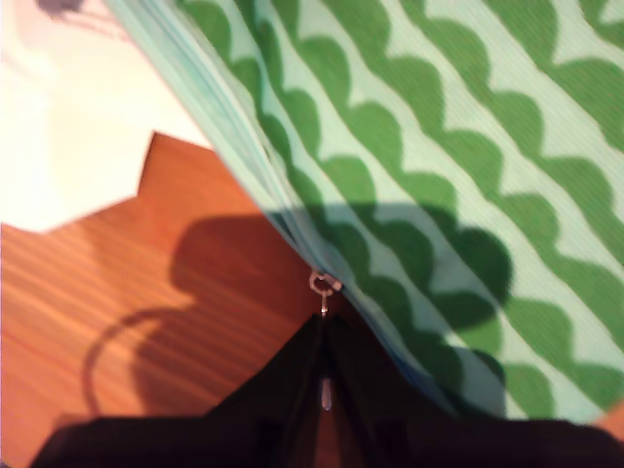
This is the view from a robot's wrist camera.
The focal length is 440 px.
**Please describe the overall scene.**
A fabric item with a green scalloped pattern and a pale teal edge lies on a reddish-brown wooden surface. A dark gripper reaches in near a small metal ring at the item's edge and casts a shadow across the scene. A white object is partly visible at the upper left.

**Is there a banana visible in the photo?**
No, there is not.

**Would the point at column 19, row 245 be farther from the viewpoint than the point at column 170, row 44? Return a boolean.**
true

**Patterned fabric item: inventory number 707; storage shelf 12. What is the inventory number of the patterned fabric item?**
The inventory number of the patterned fabric item is 707.

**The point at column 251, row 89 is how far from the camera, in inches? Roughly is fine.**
5 inches

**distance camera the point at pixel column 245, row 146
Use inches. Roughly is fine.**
5 inches

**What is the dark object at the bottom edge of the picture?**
A black gripper.

